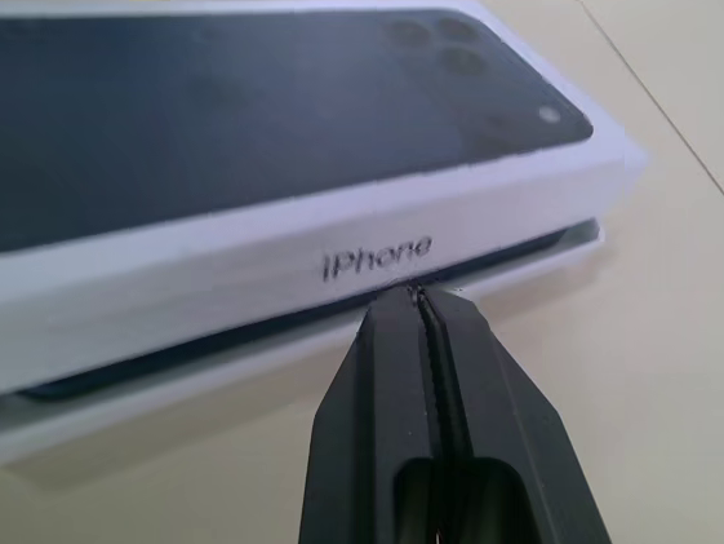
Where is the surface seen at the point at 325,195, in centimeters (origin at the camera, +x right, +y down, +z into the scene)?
(-0.7, -1.5, 10.1)

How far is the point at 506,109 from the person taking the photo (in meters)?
0.14

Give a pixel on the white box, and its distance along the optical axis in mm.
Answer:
(288, 349), 116 mm

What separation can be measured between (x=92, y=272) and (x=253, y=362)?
1.62 inches

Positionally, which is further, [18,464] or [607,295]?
[607,295]

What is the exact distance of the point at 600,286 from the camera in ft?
0.53

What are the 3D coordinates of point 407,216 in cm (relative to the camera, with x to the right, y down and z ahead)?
(0.9, -1.2, 10.5)

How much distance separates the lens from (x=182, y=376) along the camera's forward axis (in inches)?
4.33

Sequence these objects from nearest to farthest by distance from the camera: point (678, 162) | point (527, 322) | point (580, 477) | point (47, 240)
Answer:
1. point (580, 477)
2. point (47, 240)
3. point (527, 322)
4. point (678, 162)

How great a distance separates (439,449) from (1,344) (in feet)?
0.24

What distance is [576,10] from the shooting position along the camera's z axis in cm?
24.5

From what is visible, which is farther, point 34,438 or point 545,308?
point 545,308

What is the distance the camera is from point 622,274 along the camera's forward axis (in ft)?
0.55

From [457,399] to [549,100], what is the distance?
109 mm

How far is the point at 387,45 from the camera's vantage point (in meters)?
0.15

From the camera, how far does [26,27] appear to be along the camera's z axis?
0.11 m

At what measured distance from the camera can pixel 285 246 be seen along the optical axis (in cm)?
9.5

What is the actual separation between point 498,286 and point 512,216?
0.079 feet
